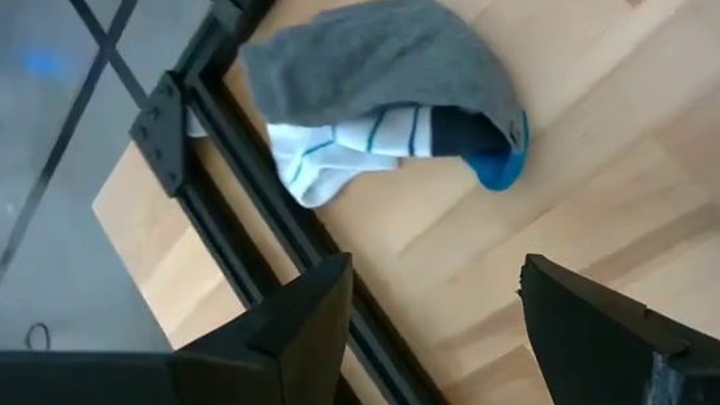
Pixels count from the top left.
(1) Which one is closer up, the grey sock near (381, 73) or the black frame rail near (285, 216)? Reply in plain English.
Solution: In this photo, of the grey sock near (381, 73) and the black frame rail near (285, 216), the one closer to the camera is the grey sock.
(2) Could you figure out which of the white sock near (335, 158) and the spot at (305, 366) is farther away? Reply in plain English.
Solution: Comparing how far the white sock near (335, 158) and the spot at (305, 366) are from the camera, the farther is the white sock near (335, 158).
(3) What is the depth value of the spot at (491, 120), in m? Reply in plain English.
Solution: From the viewpoint of this photo, the spot at (491, 120) is 0.17 m away.
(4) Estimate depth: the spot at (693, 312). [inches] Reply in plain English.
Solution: The depth of the spot at (693, 312) is 7 in.
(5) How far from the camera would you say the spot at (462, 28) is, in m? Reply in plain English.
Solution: The distance from the camera to the spot at (462, 28) is 0.20 m.
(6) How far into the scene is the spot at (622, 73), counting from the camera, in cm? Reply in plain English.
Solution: The estimated depth of the spot at (622, 73) from the camera is 17 cm.
